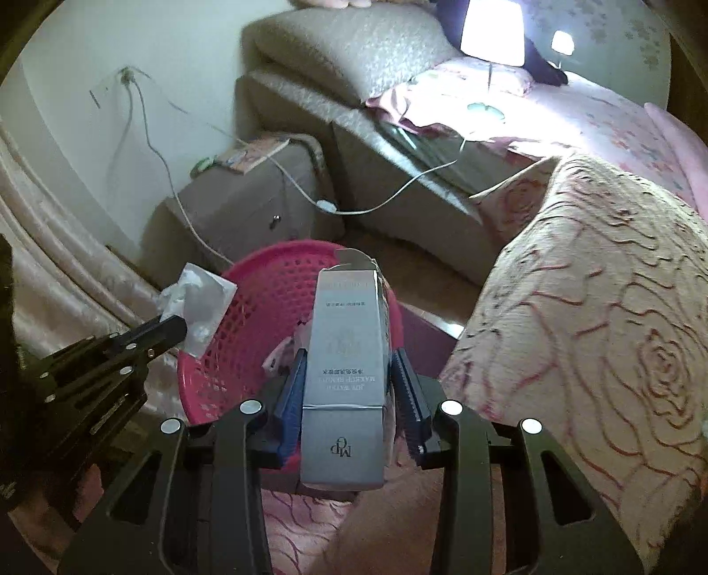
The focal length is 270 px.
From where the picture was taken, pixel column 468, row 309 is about 77.2 cm away.
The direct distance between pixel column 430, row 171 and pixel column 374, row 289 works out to 61.7 cm.
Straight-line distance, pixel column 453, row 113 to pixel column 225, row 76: 77.4 cm.
